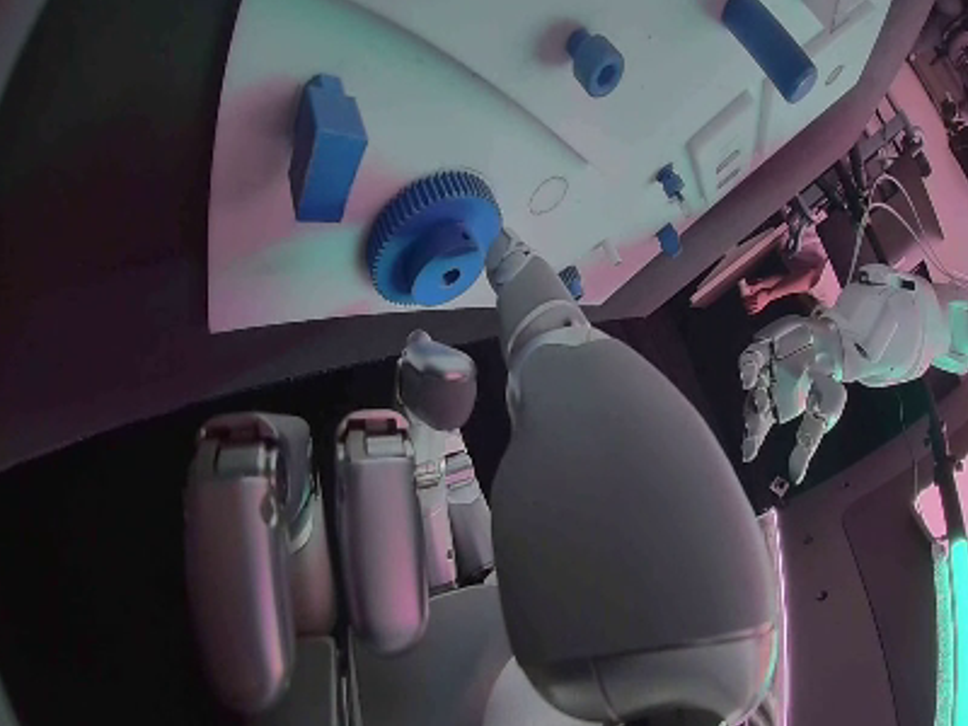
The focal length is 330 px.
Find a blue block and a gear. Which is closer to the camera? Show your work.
Blue block: at (323, 141), depth ~ 5.2 cm
Gear: at (436, 235), depth ~ 11.4 cm
Comparison: 5.2 < 11.4
Closer: blue block
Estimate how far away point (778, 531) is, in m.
1.997
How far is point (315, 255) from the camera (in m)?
0.107
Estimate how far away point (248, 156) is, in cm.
6.3
